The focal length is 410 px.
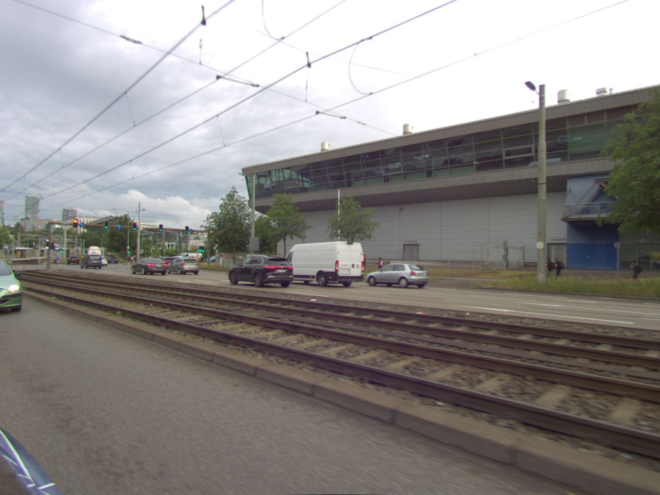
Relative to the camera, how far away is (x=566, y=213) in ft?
138

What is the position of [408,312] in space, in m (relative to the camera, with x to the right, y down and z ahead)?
(2.12, 1.71, 11.05)

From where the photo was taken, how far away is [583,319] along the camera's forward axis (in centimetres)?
987

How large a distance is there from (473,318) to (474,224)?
41.3 m

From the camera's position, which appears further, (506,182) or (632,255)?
(506,182)

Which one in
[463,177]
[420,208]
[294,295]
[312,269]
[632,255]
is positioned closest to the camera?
[294,295]

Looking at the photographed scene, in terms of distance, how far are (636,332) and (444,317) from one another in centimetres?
384

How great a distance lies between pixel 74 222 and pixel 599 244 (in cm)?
5613

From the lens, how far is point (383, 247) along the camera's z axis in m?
56.7

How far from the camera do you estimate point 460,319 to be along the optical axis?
994cm

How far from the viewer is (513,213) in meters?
45.5

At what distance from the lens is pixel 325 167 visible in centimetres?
5742

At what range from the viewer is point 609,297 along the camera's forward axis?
64.9 feet

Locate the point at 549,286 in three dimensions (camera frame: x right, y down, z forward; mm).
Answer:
(12193, 2068, 22553)

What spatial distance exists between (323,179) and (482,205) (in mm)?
21801

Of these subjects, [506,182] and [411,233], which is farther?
[411,233]

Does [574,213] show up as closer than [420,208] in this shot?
Yes

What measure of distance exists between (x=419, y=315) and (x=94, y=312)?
860 centimetres

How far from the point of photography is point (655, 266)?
34.7 metres

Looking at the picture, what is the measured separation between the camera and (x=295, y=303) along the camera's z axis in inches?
511

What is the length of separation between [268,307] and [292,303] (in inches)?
69.2

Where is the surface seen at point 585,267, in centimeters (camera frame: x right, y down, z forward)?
(2388, 178, 3790)

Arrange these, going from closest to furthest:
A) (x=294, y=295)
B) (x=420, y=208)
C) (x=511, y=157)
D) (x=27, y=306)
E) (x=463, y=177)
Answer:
1. (x=27, y=306)
2. (x=294, y=295)
3. (x=511, y=157)
4. (x=463, y=177)
5. (x=420, y=208)
